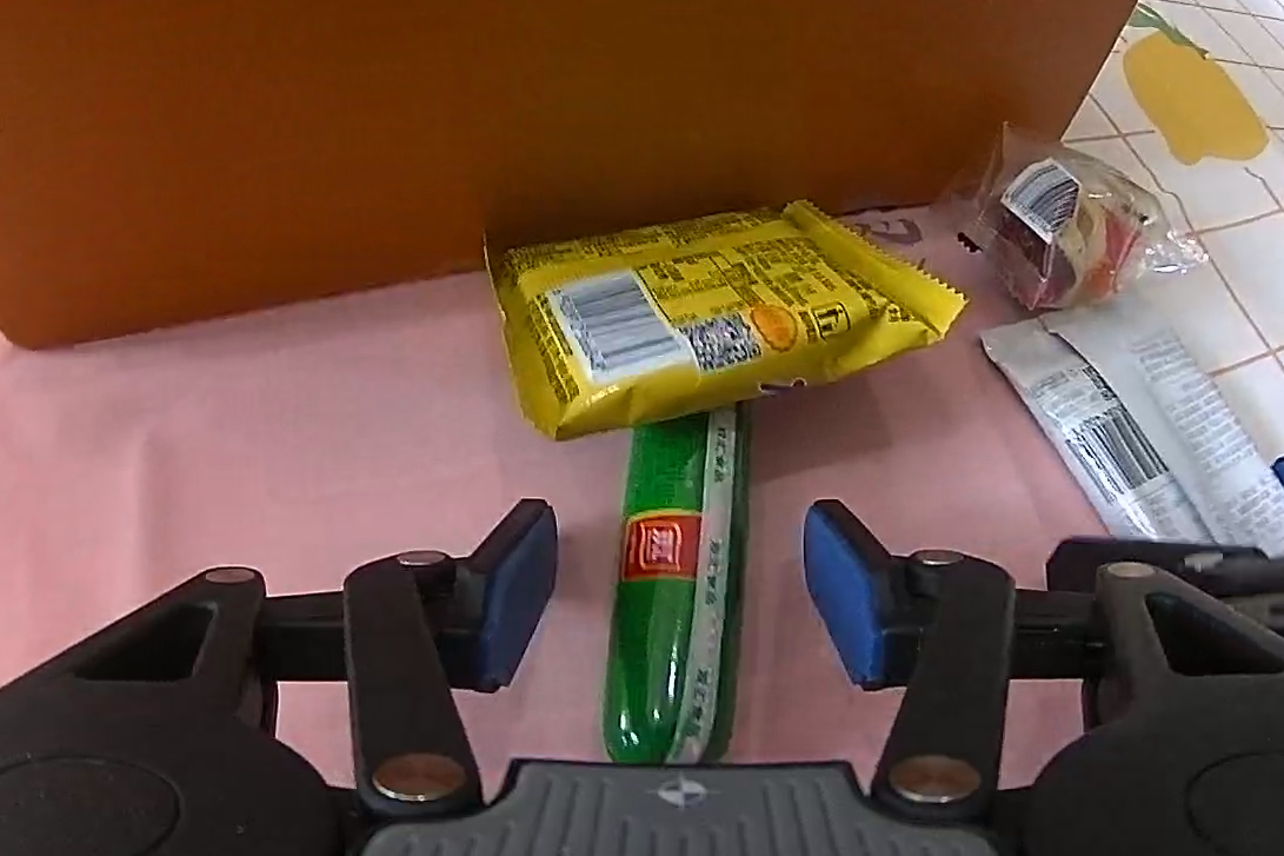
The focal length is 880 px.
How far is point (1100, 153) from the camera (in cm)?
27.6
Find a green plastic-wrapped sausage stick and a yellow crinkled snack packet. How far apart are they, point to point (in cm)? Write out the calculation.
Green plastic-wrapped sausage stick: pixel (677, 609), depth ≈ 14.1 cm
Yellow crinkled snack packet: pixel (711, 316), depth ≈ 16.3 cm
Gap in the image plane ≈ 4.9 cm
Depth gap = 16.3 − 14.1 = 2.2 cm
Straight-line distance = √(gap in the image plane² + depth gap²) = √(4.9² + 2.2²) = 5.4 cm
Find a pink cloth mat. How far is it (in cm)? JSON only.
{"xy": [205, 469], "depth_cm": 16.3}
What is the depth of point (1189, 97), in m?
0.31
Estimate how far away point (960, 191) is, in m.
0.24
